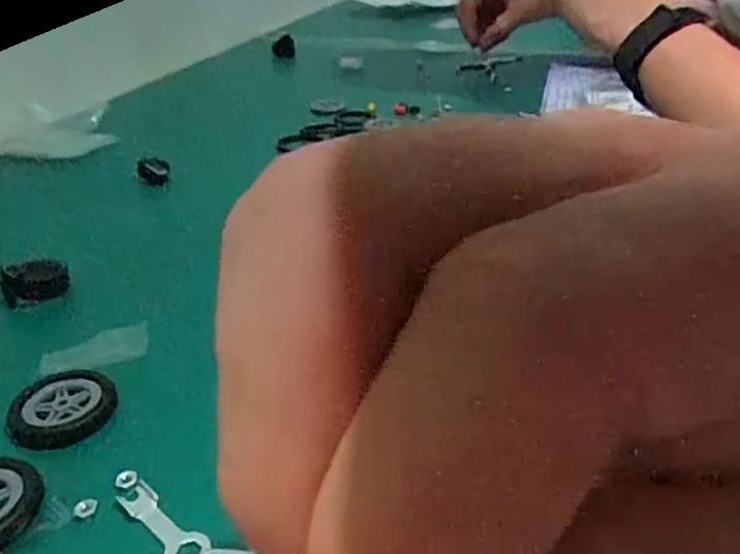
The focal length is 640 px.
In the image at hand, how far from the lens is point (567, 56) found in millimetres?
733

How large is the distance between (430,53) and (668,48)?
393mm

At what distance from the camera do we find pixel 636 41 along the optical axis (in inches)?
17.87

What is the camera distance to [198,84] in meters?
0.76

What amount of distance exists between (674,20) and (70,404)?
0.45 metres

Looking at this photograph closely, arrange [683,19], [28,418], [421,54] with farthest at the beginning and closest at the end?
[421,54], [683,19], [28,418]

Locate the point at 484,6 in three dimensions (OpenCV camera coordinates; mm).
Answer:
(139, -329, 777)

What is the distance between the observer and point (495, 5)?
0.77 meters

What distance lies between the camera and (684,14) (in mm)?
452

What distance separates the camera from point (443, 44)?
2.655 feet

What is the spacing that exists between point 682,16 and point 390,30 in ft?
1.86

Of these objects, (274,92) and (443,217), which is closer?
(443,217)

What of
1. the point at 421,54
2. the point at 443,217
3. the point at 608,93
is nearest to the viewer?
the point at 443,217

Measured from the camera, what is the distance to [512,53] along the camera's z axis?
2.496ft

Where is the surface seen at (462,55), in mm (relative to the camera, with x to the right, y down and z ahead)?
(114, -274, 790)

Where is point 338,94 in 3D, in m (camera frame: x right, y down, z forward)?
(-0.041, -0.240, 0.840)

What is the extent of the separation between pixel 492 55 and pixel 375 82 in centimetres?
15.2

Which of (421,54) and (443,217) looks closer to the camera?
(443,217)

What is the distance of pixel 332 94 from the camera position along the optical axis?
843 millimetres

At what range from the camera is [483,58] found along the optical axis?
2.396ft

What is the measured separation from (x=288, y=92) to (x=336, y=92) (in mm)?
63

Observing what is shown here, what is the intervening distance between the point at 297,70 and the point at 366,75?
4.07 inches

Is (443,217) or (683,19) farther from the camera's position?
(683,19)
